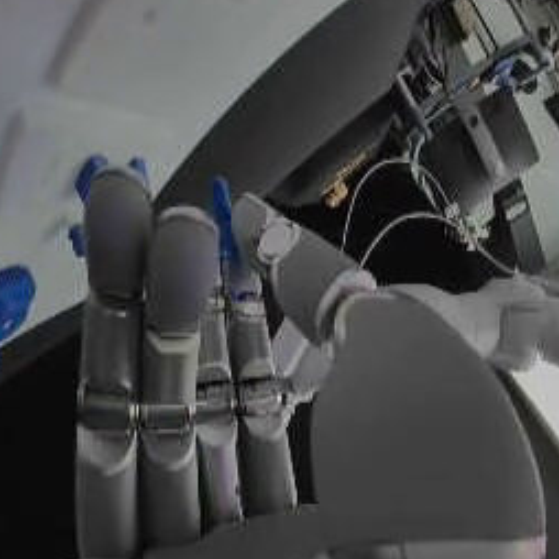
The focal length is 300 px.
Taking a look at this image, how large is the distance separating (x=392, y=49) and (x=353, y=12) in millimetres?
180

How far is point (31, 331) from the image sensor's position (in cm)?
25.3

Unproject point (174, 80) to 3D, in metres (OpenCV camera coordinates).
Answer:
(-0.063, -0.099, 0.162)

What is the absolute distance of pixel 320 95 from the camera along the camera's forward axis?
1.221 feet

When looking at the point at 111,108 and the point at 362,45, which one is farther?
the point at 362,45

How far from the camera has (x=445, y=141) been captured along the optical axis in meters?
1.130

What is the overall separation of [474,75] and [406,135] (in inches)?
15.73

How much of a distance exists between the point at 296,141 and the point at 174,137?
0.303 meters

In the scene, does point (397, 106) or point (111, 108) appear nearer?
point (111, 108)

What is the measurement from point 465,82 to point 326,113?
89.7cm

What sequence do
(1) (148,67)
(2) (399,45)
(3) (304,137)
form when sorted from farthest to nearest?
(3) (304,137)
(2) (399,45)
(1) (148,67)

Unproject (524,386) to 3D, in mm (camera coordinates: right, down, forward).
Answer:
(1821, 567, 1653)

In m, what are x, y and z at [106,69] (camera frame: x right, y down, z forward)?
(-0.080, -0.082, 0.116)

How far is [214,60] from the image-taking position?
173 millimetres

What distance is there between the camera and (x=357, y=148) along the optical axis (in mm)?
1371

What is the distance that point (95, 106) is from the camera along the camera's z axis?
5.08 inches

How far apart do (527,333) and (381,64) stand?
39.0 cm

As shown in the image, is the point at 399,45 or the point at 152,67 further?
the point at 399,45

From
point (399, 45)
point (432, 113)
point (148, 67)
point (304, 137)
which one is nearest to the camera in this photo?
point (148, 67)

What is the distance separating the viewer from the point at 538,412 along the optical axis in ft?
4.730

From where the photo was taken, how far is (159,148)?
215mm

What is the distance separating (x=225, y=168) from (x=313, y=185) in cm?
111.0

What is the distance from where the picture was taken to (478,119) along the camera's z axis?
96.7 cm
